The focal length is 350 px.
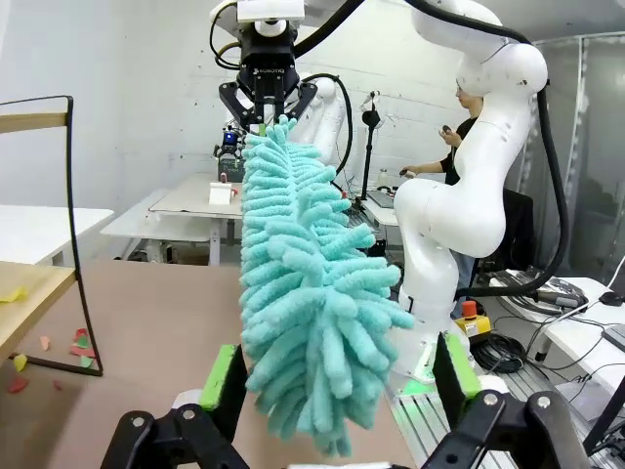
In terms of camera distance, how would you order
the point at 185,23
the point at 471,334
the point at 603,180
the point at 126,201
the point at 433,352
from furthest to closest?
the point at 126,201 > the point at 185,23 > the point at 603,180 > the point at 471,334 > the point at 433,352

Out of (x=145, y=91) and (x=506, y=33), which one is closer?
(x=506, y=33)

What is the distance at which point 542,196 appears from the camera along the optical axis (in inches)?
113.32

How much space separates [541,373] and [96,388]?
0.920 m

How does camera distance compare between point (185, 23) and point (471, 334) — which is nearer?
point (471, 334)

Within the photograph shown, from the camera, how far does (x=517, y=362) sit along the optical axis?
73.6cm

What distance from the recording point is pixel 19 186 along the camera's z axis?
1.423 m

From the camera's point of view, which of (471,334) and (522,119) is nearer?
(522,119)

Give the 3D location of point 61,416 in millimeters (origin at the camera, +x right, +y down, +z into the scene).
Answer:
(-307, 215, 314)

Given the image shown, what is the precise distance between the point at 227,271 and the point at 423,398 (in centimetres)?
50.5

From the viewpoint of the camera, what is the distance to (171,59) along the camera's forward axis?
2.717m

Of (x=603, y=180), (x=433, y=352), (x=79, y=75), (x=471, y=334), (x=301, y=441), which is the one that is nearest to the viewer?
(x=301, y=441)

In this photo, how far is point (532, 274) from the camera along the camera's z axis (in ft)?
3.310

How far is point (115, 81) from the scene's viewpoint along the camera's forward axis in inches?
100.50

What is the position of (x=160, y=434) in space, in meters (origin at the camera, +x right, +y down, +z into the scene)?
(-0.046, 0.059, 0.090)

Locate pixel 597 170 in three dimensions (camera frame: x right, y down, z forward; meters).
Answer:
(2.357, -0.577, 2.223)

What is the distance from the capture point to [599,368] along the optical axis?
0.545 meters

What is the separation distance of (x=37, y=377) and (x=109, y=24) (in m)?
2.915

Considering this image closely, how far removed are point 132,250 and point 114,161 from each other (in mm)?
880

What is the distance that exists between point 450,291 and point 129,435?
2.135 ft

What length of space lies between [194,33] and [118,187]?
5.164ft

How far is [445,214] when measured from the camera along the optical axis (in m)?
0.592

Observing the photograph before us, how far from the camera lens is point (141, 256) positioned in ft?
8.122
